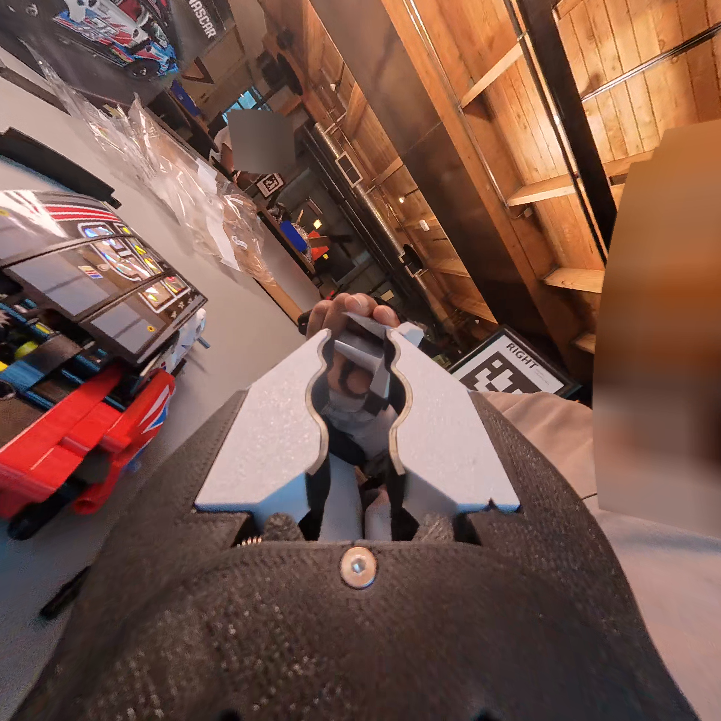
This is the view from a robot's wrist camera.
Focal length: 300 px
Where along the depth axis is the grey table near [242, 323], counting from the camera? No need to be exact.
43 cm

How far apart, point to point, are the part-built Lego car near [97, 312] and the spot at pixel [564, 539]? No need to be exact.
16 cm

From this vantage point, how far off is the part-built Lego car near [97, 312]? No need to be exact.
12 cm

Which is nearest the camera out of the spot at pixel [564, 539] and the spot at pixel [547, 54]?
The spot at pixel [564, 539]

